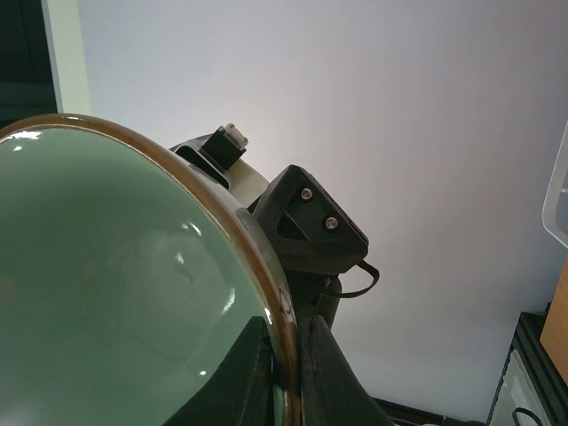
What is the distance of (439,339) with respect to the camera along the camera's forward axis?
68.5 cm

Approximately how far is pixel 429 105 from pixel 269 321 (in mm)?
585

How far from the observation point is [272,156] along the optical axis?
0.684m

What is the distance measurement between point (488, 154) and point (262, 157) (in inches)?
15.70

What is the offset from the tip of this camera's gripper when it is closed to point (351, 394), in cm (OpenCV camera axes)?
(0.9, -0.3, -4.0)

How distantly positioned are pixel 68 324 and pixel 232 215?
3.85 inches

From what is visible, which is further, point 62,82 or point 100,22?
point 62,82

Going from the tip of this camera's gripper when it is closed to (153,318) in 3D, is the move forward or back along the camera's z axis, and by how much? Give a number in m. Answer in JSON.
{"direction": "forward", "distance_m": 0.037}

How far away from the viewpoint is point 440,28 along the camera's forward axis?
1.742 feet

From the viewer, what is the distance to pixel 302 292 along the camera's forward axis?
20.2 centimetres

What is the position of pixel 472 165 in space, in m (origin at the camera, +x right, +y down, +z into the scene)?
(0.314, -0.076, 0.574)

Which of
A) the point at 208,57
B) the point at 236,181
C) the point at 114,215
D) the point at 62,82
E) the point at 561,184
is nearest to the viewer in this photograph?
the point at 114,215

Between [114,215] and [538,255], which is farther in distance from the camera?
[538,255]

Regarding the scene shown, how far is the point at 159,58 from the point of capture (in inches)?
27.55

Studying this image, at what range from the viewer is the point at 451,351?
686mm

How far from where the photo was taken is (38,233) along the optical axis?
0.122 metres

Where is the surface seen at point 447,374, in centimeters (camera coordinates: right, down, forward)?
(33.6, 33.3, 70.3)

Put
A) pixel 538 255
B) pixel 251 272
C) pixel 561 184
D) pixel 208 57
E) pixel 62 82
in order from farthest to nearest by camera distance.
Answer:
pixel 62 82 > pixel 208 57 > pixel 538 255 > pixel 561 184 > pixel 251 272

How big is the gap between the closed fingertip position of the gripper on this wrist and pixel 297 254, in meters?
0.060

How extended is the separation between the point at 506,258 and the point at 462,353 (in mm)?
217

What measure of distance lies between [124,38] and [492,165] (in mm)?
742

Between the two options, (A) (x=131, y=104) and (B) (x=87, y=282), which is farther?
(A) (x=131, y=104)

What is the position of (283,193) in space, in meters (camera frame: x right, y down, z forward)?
(0.000, -0.009, 0.178)

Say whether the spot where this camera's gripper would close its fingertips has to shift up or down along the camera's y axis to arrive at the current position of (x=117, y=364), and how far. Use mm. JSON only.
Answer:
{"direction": "down", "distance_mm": 26}

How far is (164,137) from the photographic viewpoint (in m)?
0.753

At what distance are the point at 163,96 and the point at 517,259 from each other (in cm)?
74.3

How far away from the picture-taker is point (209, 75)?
26.62 inches
